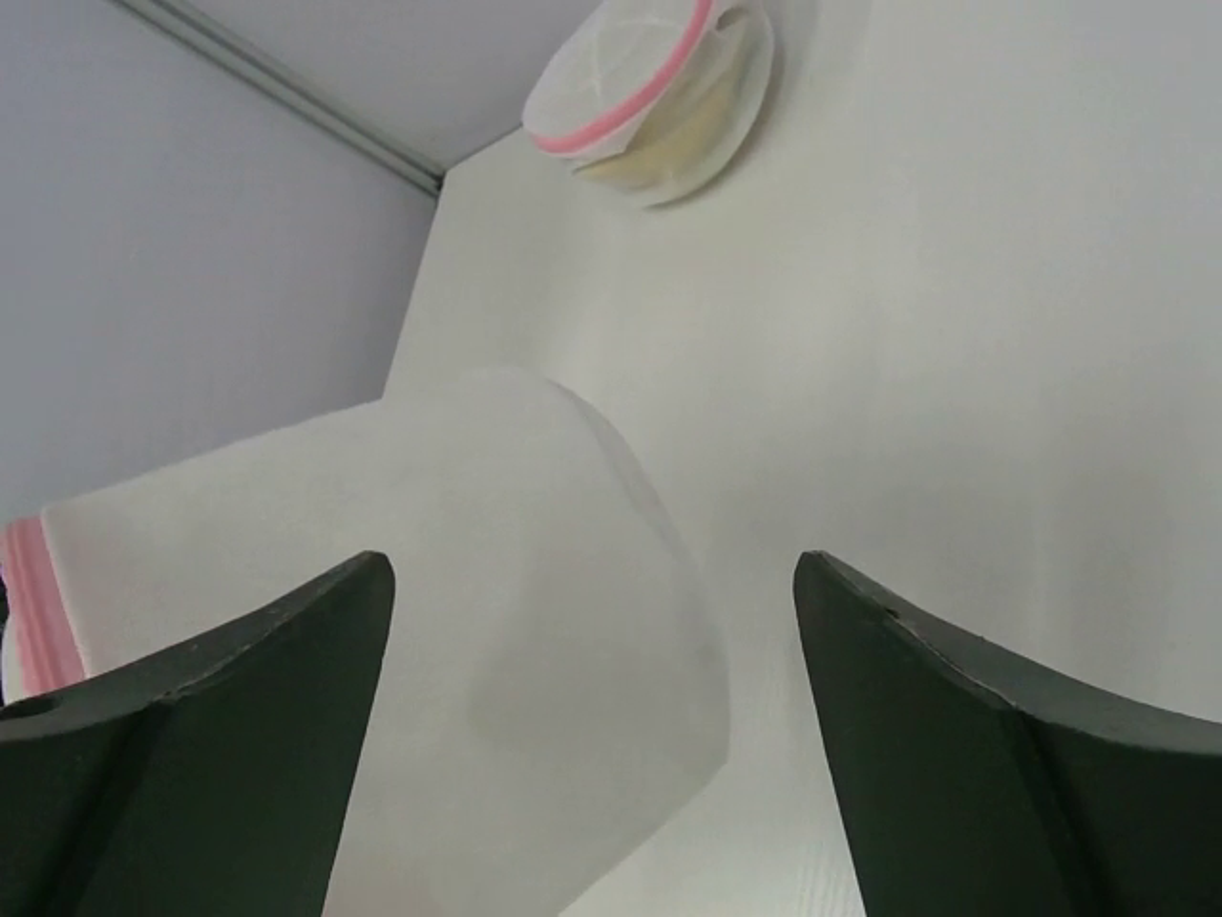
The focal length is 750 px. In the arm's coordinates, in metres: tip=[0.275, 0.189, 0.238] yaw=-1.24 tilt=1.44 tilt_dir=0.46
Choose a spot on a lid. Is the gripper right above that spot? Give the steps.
Lid: pixel (617, 65)
Going straight down, the gripper lands at: (1003, 716)
Gap right in the image ≈ -0.091 m
Gap up in the image ≈ 0.383 m
Image right, in the arm's axes = (cos(yaw), sin(yaw)) = (cos(-1.24), sin(-1.24)) = (0.325, -0.946)
Image up, in the arm's axes = (-sin(yaw), cos(yaw)) = (0.946, 0.325)
Move = gap right × image right + gap up × image up = -0.091 × (0.325, -0.946) + 0.383 × (0.946, 0.325) = (0.333, 0.211) m
Target = tip + move = (0.275, 0.189) + (0.333, 0.211) = (0.608, 0.400) m
Length of the move = √(0.333² + 0.211²) = 0.394 m
Lined up (within 0.02 m)? 0.394 ≥ 0.02, so no
